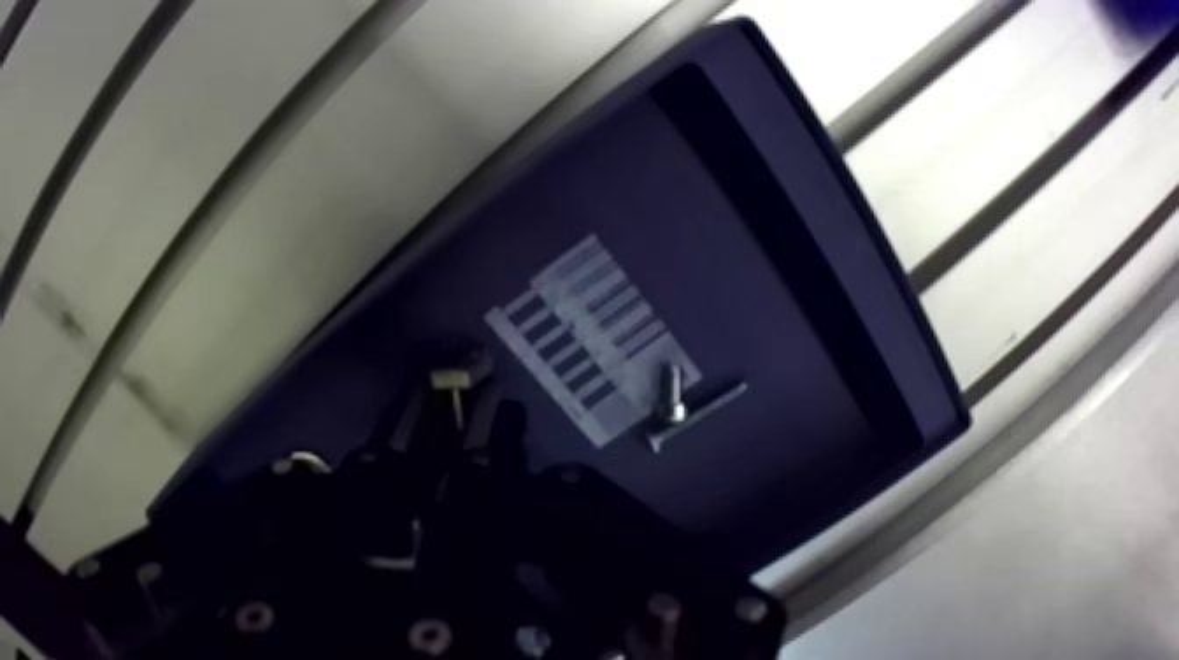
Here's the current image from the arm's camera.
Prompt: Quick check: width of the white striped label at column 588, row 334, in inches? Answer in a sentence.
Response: The real-world width of the white striped label at column 588, row 334 is close to 1.9 in.

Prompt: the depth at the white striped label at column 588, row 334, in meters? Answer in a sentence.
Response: The camera is separated from the white striped label at column 588, row 334 by 0.175 m.

